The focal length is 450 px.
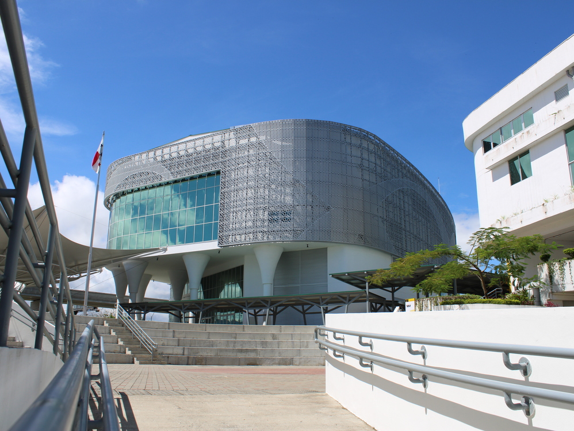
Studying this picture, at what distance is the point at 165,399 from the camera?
7.71 m

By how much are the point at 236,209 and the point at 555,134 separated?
26519 mm

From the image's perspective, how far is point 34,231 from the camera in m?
3.11

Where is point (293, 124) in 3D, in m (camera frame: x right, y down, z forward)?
(0.54, -8.16, 40.62)

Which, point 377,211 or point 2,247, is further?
point 377,211

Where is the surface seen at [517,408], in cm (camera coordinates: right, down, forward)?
(173, 144, 339)

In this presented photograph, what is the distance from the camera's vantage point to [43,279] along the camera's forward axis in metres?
3.73

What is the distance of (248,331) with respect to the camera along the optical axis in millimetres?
24641

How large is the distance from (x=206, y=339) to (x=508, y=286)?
54.0ft

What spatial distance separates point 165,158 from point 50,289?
1718 inches

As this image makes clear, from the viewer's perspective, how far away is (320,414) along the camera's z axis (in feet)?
21.7

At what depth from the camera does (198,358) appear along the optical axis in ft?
64.7

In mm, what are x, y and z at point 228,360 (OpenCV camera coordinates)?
(-2607, 6423, 20062)

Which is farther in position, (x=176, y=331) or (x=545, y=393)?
(x=176, y=331)

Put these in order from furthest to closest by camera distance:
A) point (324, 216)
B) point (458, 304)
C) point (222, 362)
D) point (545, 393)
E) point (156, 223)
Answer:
point (156, 223) → point (324, 216) → point (222, 362) → point (458, 304) → point (545, 393)

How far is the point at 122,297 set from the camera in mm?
51875

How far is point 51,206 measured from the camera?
339 centimetres

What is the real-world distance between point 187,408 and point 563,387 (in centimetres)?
524

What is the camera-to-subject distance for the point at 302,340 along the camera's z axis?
76.8 feet

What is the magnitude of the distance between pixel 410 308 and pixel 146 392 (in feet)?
46.5

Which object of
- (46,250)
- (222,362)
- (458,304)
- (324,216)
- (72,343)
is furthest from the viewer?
(324,216)

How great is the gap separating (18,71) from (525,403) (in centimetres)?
393

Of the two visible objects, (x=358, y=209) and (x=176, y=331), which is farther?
(x=358, y=209)
